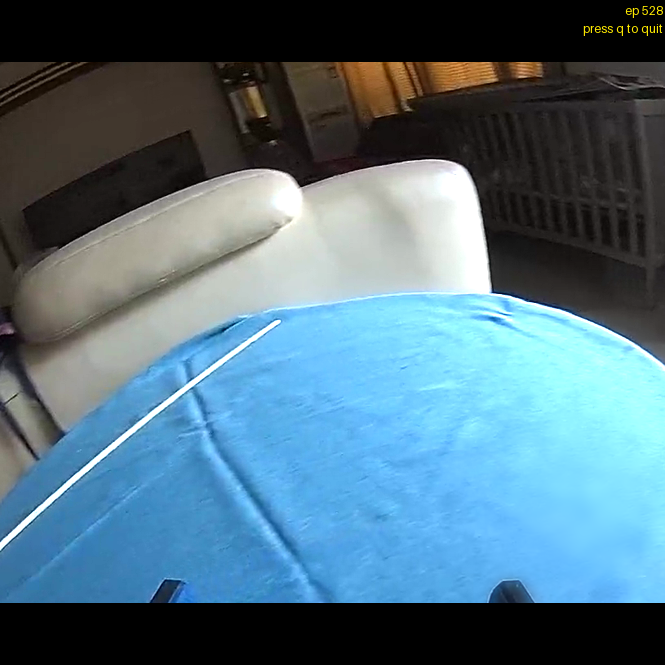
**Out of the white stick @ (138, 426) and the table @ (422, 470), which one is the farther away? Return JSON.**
{"estimate": "white stick"}

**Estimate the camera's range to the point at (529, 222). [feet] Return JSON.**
{"estimate_ft": 7.4}

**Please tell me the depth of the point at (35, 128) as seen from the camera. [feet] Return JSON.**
{"estimate_ft": 12.4}

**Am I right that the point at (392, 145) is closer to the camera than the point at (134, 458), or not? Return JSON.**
{"estimate": false}

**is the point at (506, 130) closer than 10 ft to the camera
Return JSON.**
{"estimate": true}

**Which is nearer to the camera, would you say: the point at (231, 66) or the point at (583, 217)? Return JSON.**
{"estimate": "point at (583, 217)"}

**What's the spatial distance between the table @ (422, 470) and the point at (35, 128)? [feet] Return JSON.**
{"estimate_ft": 15.9}

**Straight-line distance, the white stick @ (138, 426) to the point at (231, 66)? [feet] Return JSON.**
{"estimate_ft": 15.3}

